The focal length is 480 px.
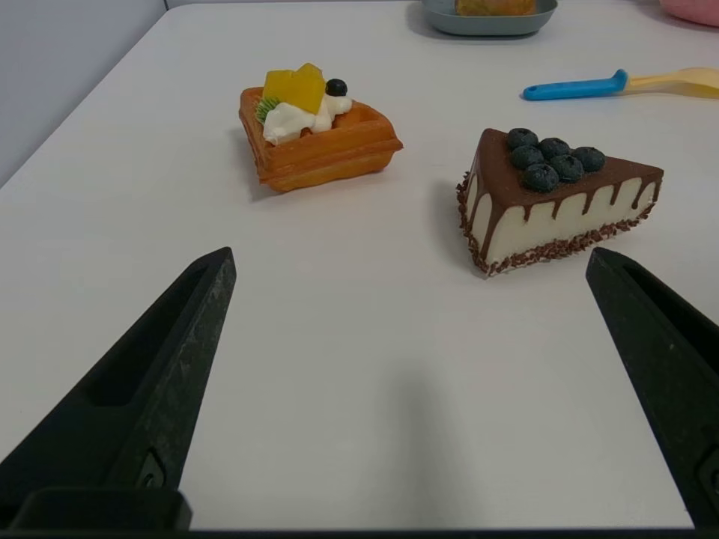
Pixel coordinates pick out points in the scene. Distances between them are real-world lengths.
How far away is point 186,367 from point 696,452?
92 mm

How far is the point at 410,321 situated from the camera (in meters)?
0.222

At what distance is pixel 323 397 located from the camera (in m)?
0.196

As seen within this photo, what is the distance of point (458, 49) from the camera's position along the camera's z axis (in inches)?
17.55

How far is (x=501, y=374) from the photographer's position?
0.655 feet

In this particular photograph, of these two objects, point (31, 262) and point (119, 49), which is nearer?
point (31, 262)

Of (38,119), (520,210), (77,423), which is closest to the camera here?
(77,423)

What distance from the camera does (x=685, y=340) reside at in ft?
0.285

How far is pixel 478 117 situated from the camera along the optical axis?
1.166 feet

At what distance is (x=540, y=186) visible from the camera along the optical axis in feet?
0.704

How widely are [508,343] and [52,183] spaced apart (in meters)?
0.298

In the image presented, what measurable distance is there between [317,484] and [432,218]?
158 millimetres

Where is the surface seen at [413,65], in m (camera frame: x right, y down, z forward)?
(0.047, -0.180, 0.425)

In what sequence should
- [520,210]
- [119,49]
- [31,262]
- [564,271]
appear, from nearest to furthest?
1. [520,210]
2. [564,271]
3. [31,262]
4. [119,49]

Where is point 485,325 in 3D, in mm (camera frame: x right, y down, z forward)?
(57, 25, 218)

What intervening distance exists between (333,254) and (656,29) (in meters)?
0.439

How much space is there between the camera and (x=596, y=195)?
0.222 m

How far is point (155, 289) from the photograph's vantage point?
0.800 ft

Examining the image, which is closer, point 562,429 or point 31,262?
point 562,429

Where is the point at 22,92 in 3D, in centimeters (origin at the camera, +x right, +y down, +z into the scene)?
(-23.5, -12.4, 34.0)

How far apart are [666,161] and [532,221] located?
0.505 ft

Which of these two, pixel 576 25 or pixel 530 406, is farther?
pixel 576 25

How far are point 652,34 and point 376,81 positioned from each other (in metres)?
0.286
